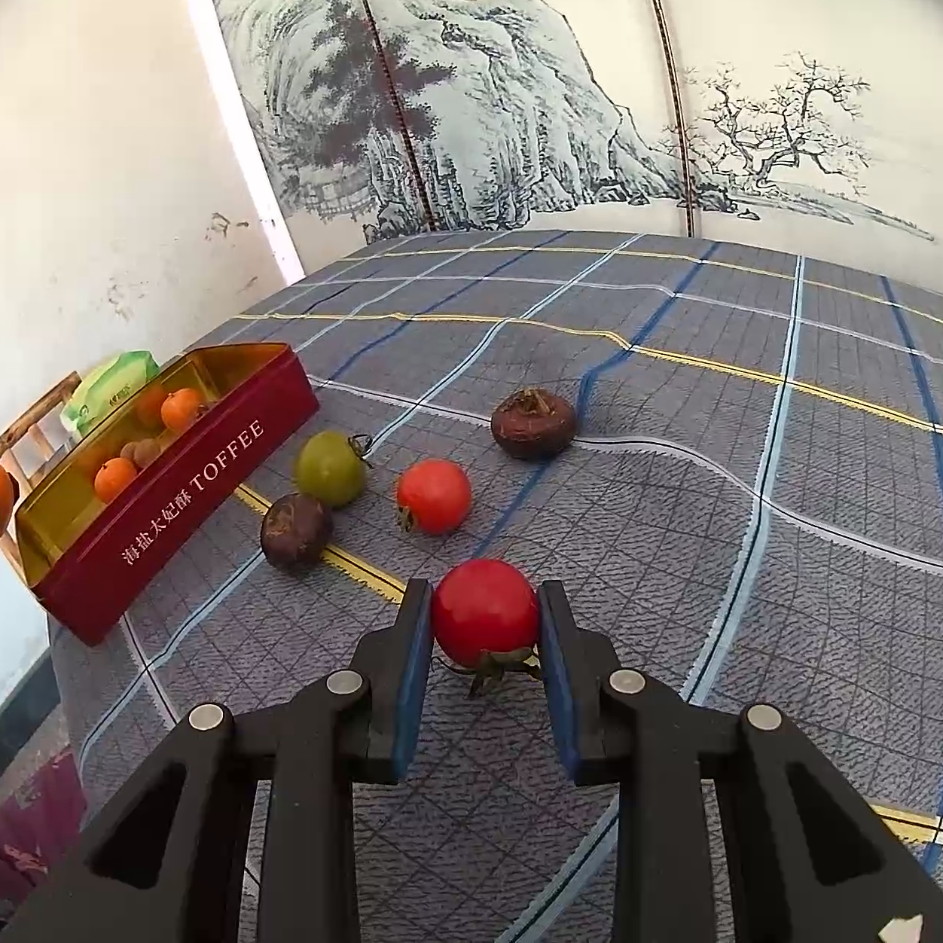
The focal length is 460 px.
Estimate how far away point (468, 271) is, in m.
0.50
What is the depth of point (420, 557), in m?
0.19
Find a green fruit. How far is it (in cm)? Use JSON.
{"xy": [329, 468], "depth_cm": 20.7}
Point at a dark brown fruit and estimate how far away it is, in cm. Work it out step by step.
Position in the image: (534, 424)
Opposite edges: (491, 423), (576, 423)
Apparent size = 576 - 491 = 85 px
True size ≈ 4.1 cm
Distance from the camera = focal length * true size / apparent size = 460 * 4.1 / 85 = 22.2 cm
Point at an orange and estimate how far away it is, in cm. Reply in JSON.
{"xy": [116, 471], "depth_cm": 27.4}
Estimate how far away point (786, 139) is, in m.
0.39
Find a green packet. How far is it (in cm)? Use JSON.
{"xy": [120, 376], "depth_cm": 41.2}
